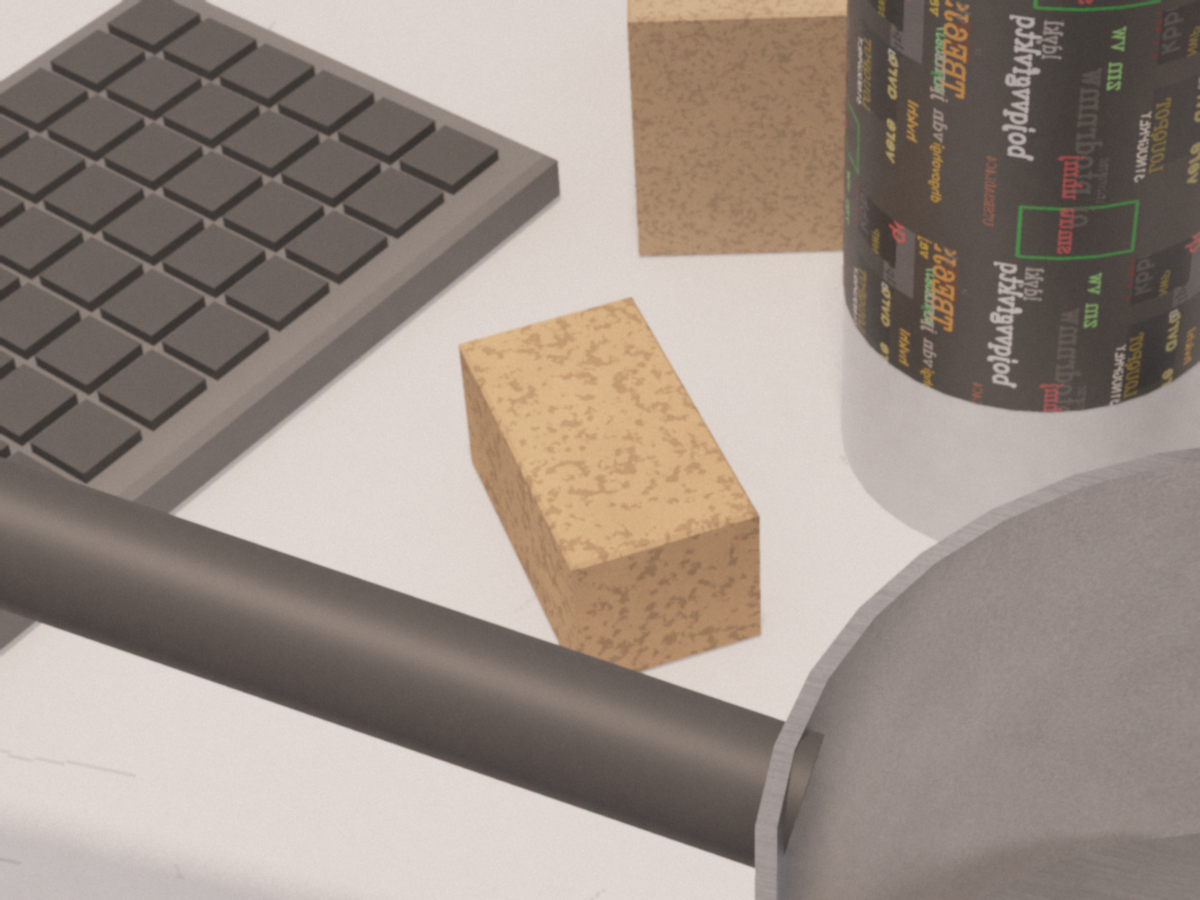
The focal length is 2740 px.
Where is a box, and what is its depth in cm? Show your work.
Location: (612, 488)
Endpoints: (536, 323), (695, 654)
Apparent size = √((695 − 536)² + (654 − 323)²) = 367 px
Physical size ≈ 7.5 cm
Distance = focal length × physical size / apparent size = 2740 × 7.5 / 367 = 56.0 cm
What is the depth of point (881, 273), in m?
0.517
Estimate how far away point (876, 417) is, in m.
0.543
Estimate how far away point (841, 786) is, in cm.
41.9
